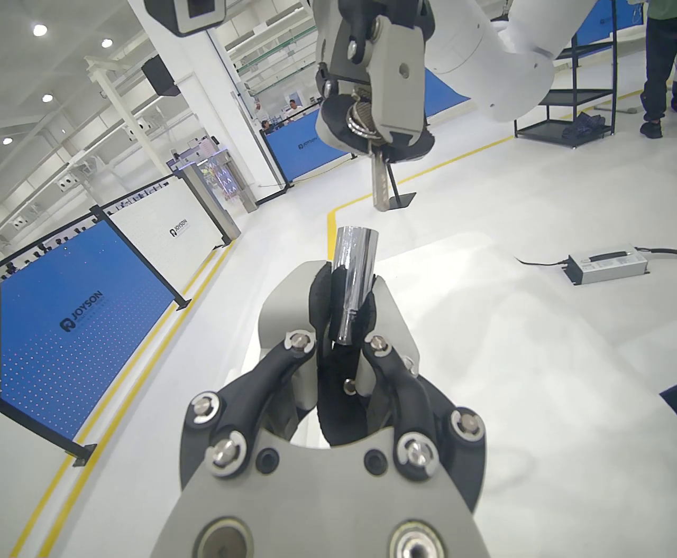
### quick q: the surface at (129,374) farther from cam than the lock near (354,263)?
yep

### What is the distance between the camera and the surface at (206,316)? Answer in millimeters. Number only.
2275

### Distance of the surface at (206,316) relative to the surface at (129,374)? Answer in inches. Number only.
30

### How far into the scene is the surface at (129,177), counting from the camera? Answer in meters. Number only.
4.86

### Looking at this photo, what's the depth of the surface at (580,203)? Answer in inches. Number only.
55

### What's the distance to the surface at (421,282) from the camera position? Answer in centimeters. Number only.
53

